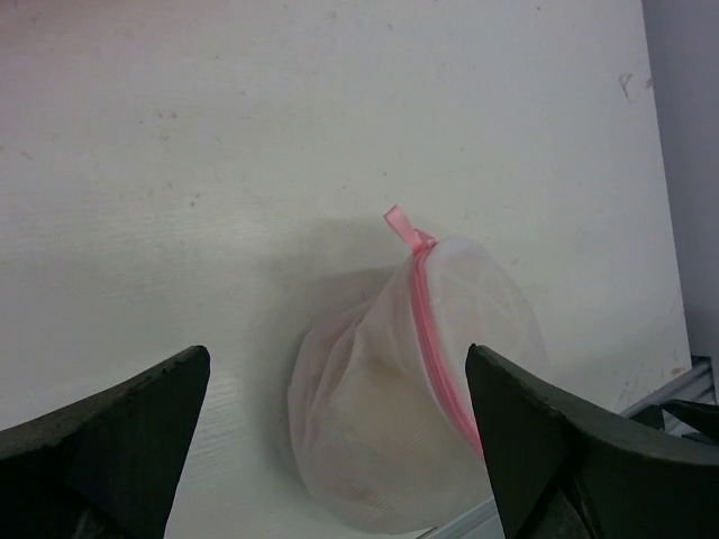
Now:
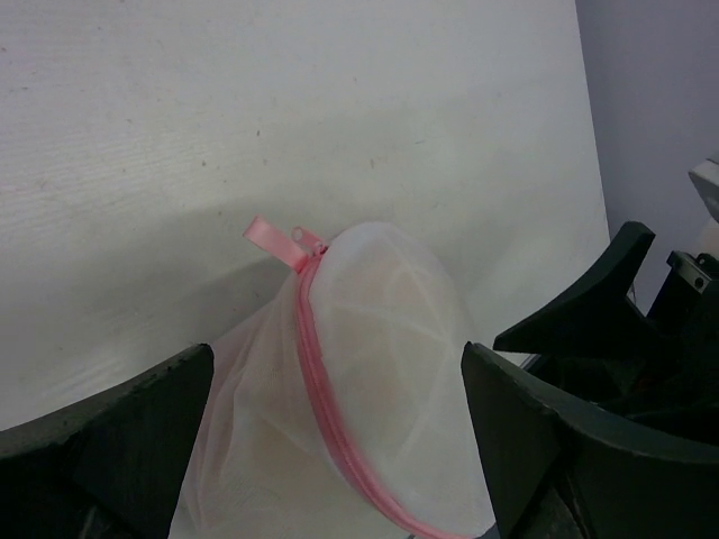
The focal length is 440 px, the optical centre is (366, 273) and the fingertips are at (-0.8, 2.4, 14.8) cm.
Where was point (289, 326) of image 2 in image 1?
[406, 284]
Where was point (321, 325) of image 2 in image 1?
[432, 282]
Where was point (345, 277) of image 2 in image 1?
[449, 260]
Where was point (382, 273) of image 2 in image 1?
[476, 268]
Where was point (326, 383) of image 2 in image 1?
[430, 320]
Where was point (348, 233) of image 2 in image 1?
[453, 239]
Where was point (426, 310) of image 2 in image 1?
[506, 300]
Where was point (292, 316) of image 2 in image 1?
[410, 277]
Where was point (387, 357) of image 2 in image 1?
[475, 318]
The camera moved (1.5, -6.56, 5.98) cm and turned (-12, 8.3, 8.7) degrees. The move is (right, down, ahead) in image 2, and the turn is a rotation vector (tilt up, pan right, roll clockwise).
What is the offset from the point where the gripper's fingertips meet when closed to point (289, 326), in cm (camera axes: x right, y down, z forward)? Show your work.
Same point in image 1: (406, 284)
Lens distortion: small
Without the rotation = (406, 284) rotated by (12, -8.3, -8.7) degrees = (336, 190)
Parallax in y = 190 − 326 = -136 px
Pixels from centre = 190 − 273 = -83 px
Depth = (focal length × move down − pixels from centre × move ahead) ÷ parallax = (440 × (-6.56) − (-83) × 5.98) ÷ (-136) = (-2886.4 − (-496.34)) ÷ (-136) = -2390.06 ÷ (-136) = 17.6 cm
Right of the camera = (x − centre x) × depth ÷ focal length = (289 − 366) × 17.6 ÷ 440 = -3.1 cm
Down from the camera = (y − centre y) × depth ÷ focal length = (326 − 273) × 17.6 ÷ 440 = 2.1 cm
From the fingertips = (right, down, depth) − fingertips = (-3.1, 2.1, 17.6) − (-0.8, 2.4, 14.8) = (-2.3, -0.3, 2.8) cm
Between the fingers? no
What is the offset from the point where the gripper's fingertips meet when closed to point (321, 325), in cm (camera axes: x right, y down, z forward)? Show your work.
Same point in image 1: (432, 282)
Lens distortion: small
Without the rotation = (432, 282) rotated by (12, -8.3, -8.7) degrees = (362, 184)
Parallax in y = 184 − 325 = -141 px
Pixels from centre = 184 − 273 = -89 px
Depth = (focal length × move down − pixels from centre × move ahead) ÷ parallax = (440 × (-6.56) − (-89) × 5.98) ÷ (-141) = (-2886.4 − (-532.22)) ÷ (-141) = -2354.18 ÷ (-141) = 16.7 cm
Right of the camera = (x − centre x) × depth ÷ focal length = (321 − 366) × 16.7 ÷ 440 = -1.7 cm
Down from the camera = (y − centre y) × depth ÷ focal length = (325 − 273) × 16.7 ÷ 440 = 2.0 cm
From the fingertips = (right, down, depth) − fingertips = (-1.7, 2.0, 16.7) − (-0.8, 2.4, 14.8) = (-0.9, -0.4, 1.9) cm
Between the fingers? no
